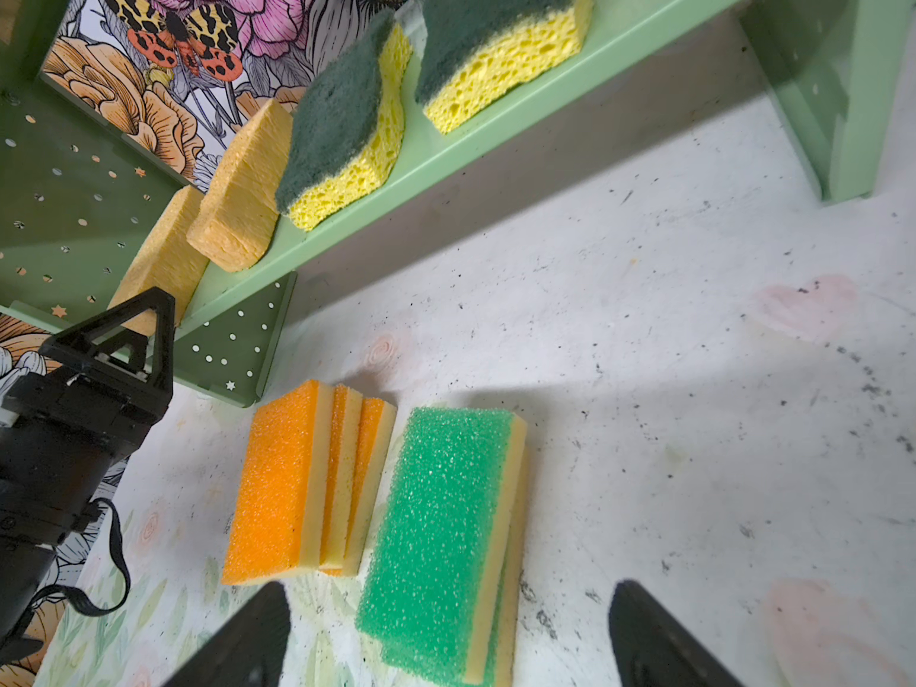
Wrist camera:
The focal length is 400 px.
Input: Moving at the same steady speed straight from the camera, which could the gripper reach first, the green-topped sponge near (426, 608) or the orange sponge near (347, 398)?
A. the orange sponge
B. the green-topped sponge
Output: B
Input: Flicking between left and right images of a stereo camera here, which would appear to jump less: the orange sponge near (347, 398) or the green-topped sponge near (426, 608)?
A. the orange sponge
B. the green-topped sponge
Output: A
